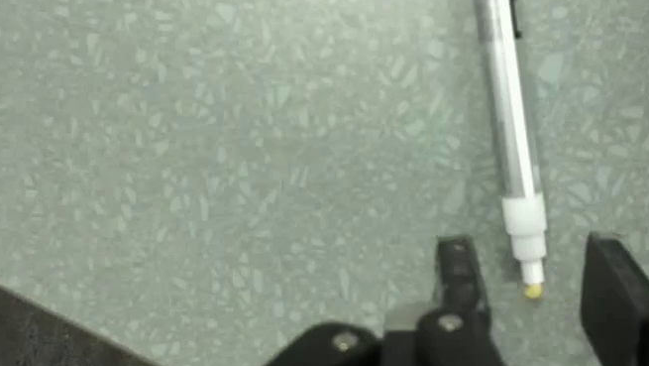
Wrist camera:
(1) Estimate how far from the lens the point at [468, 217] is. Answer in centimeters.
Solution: 20.1 cm.
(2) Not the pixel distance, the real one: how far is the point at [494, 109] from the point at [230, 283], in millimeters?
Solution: 99 mm.
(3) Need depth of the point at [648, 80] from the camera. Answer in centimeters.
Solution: 17.8 cm.
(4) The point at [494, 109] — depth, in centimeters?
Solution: 18.8 cm.
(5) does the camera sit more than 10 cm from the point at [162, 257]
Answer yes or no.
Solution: Yes.
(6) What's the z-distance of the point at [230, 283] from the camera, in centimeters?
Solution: 23.0 cm.
